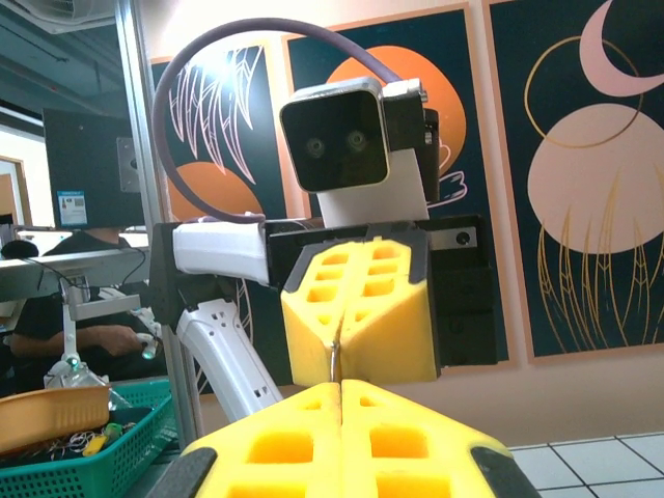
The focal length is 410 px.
Operator: What's the depth to pixel (507,306)? I need it in m. Tell me briefly.
Robot: Pixel (507,306) has a depth from the camera of 0.704 m.
Operator: I want the one farther from the camera, pixel (195,242) or pixel (21,157). Answer in a sentence.
Robot: Given pixel (195,242) and pixel (21,157), the farther one from the lens is pixel (21,157).
Operator: Which is closer to the camera if you compare pixel (353,138) and pixel (253,384)? Answer in a sentence.
Robot: Between pixel (253,384) and pixel (353,138), the nearer to the camera turns out to be pixel (353,138).
Operator: how far is pixel (195,242) from pixel (507,306) in real life
I need it in m. Answer in a sentence.
Robot: A straight line from pixel (507,306) to pixel (195,242) would be 0.534 m long.
Operator: What's the distance to pixel (188,383) from the camera position? I need it in m. Tell me briefly.
Robot: The scene depth at pixel (188,383) is 0.729 m.
Operator: Range to pixel (167,60)? I need it in m. Answer in a sentence.
Robot: The estimated depth of pixel (167,60) from the camera is 0.734 m.
